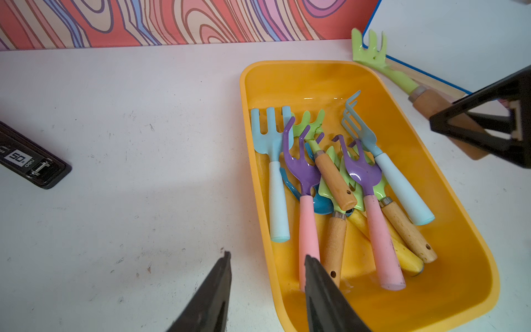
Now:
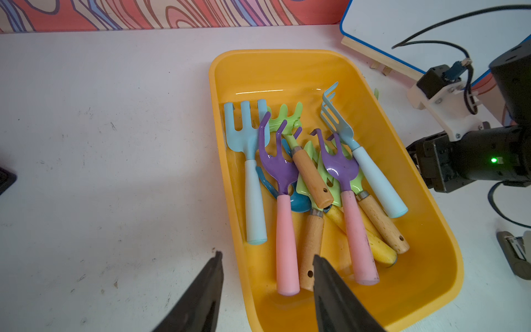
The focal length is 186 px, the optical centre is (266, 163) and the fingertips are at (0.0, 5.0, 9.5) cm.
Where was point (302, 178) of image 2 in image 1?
[325, 181]
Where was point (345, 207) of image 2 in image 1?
[368, 211]
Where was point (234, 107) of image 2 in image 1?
[260, 112]
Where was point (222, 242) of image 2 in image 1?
[245, 238]
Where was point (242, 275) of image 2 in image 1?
[270, 270]
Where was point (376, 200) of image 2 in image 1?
[400, 207]
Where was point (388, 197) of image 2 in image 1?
[412, 204]
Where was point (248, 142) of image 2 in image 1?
[273, 145]
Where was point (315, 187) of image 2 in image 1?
[338, 189]
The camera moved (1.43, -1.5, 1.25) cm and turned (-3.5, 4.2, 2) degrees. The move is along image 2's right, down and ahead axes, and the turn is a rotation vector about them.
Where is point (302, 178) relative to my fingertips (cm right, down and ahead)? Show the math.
Match in image 1: (325, 181)
Lens distortion: small, but non-square pixels can throw off triangulation
Depth by eye ≈ 25.8 cm
Right of the camera = (x − centre x) × depth / focal length = (302 − 266) × 25.8 / 186 = 5.0 cm
Down from the camera = (y − centre y) × depth / focal length = (178 − 163) × 25.8 / 186 = 2.1 cm
Offset = (right, down, depth) − fingertips = (5.0, 2.1, 25.8) − (0.0, 5.0, 9.5) = (5.0, -2.9, 16.3) cm
If I closed now, would that point be between the fingertips? no
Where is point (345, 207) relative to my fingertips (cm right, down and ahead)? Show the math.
Match in image 1: (368, 211)
Lens distortion: small
With the camera's turn undone = (368, 211) rotated by (3.5, -4.2, -2) degrees = (351, 194)
Shift in y = 194 − 207 = -13 px
Pixels from centre = 194 − 163 = 31 px
Depth = (focal length × move down − pixels from centre × move ahead) / shift = (186 × (-1.5) − 31 × 1.25) / (-13) = (-279 − 38.75) / (-13) = -317.75 / (-13) = 24.4 cm
Right of the camera ≈ 10.4 cm
Down from the camera ≈ 5.5 cm
Offset = (right, down, depth) − fingertips = (10.4, 5.5, 24.4) − (0.0, 5.0, 9.5) = (10.4, 0.5, 14.9) cm
If I closed now, would that point be between the fingertips? no
